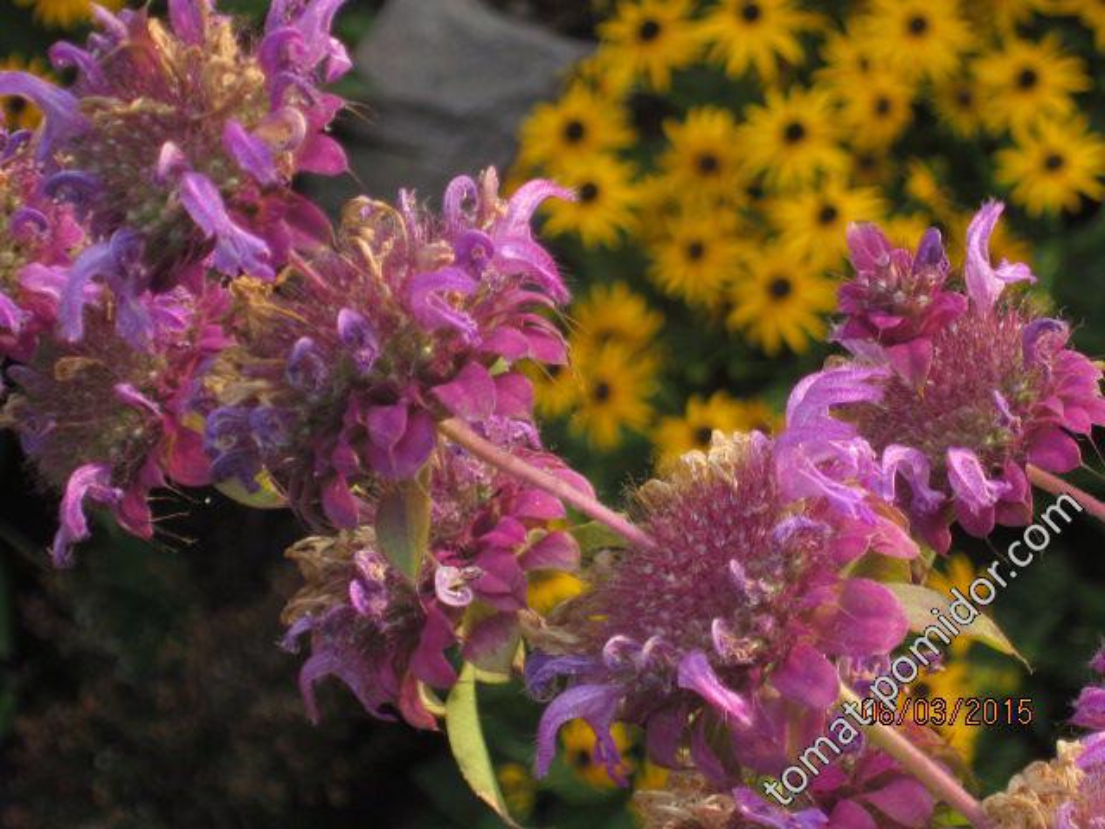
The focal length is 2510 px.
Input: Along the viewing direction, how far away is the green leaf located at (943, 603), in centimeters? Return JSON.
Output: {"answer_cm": 34.8}
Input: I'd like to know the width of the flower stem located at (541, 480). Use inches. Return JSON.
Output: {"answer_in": 0.1}
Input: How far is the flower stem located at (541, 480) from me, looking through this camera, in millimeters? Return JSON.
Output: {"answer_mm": 341}
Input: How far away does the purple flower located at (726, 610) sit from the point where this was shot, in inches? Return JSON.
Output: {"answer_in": 13.4}
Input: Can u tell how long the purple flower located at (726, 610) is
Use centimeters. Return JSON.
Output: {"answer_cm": 5.9}
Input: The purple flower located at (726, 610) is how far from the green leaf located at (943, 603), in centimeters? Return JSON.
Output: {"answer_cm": 3.1}
